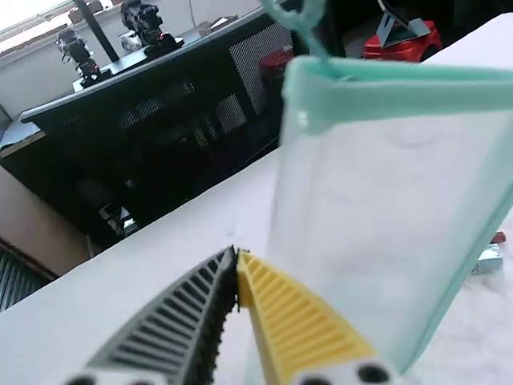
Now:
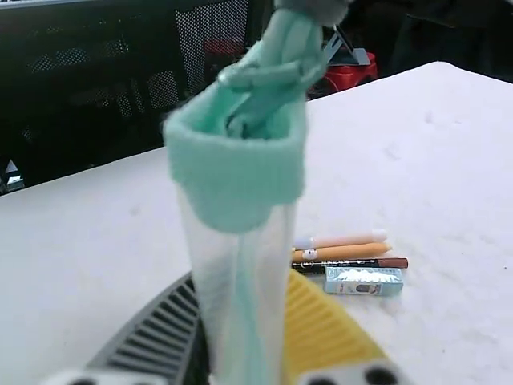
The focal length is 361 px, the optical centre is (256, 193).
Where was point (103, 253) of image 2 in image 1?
hidden
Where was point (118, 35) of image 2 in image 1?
[183, 79]
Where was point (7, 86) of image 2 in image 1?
[105, 144]
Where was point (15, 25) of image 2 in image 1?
[101, 93]
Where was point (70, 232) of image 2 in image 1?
[179, 258]
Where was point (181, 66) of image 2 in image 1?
[241, 89]
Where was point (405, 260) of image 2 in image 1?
[501, 233]
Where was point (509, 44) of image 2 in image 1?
out of view
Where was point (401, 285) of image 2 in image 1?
[500, 259]
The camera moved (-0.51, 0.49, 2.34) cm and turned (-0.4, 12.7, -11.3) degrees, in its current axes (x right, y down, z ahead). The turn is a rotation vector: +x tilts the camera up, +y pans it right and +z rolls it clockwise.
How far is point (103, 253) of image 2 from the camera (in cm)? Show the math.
Match in image 1: hidden, so can't triangulate
Depth: about 34.0 cm
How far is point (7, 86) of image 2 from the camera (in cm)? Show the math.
Match in image 1: (105, 144)
Lens distortion: small
Corrected for the turn = (105, 144) rotated by (0.4, -12.7, 11.3) degrees = (15, 94)
Disparity in x = 15 - 7 = 8 px, too small to triangulate
Depth: about 47.0 cm
